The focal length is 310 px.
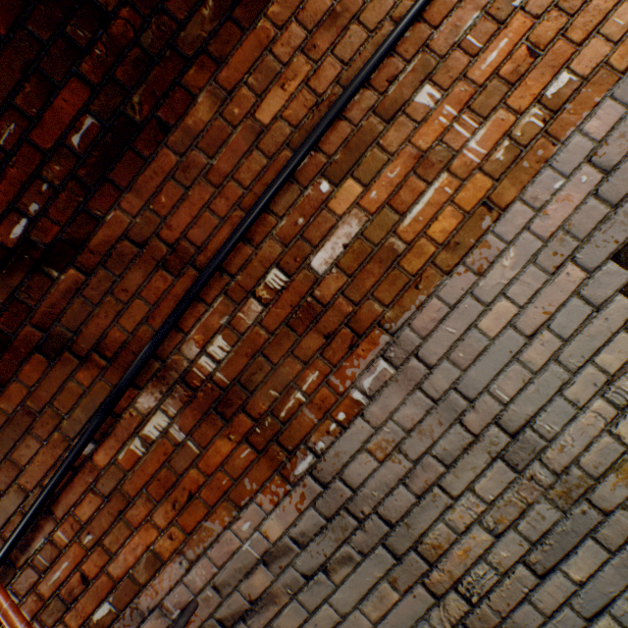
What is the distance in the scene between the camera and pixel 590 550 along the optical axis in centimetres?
108

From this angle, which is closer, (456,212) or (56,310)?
(456,212)

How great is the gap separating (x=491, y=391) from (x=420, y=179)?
2.77 feet

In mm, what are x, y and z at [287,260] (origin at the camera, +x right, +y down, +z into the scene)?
(-106, -218, 1281)

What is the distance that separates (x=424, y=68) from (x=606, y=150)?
729 mm

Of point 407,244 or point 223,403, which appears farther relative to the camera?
point 223,403

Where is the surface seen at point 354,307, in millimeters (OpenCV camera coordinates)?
(161, -25, 1244)

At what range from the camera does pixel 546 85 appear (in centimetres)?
117

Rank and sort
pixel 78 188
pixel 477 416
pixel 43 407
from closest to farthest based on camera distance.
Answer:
pixel 477 416 → pixel 78 188 → pixel 43 407

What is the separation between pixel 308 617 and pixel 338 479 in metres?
0.55

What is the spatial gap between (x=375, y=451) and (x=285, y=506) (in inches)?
16.9

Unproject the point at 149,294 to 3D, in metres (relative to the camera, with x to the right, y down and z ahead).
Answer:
(-0.69, -0.08, 1.33)

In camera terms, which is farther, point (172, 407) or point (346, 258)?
point (172, 407)

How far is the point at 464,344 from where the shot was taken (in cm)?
118

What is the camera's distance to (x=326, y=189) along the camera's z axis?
4.15 ft

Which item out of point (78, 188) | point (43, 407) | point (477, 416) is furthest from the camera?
point (43, 407)

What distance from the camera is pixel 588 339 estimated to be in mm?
1104

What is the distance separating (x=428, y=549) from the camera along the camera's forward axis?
1164mm

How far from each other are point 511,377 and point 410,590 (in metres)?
0.87

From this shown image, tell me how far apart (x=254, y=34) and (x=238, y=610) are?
229 cm

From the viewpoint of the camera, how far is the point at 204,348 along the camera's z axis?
1319 millimetres

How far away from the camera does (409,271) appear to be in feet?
4.00

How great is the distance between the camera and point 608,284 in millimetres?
1092
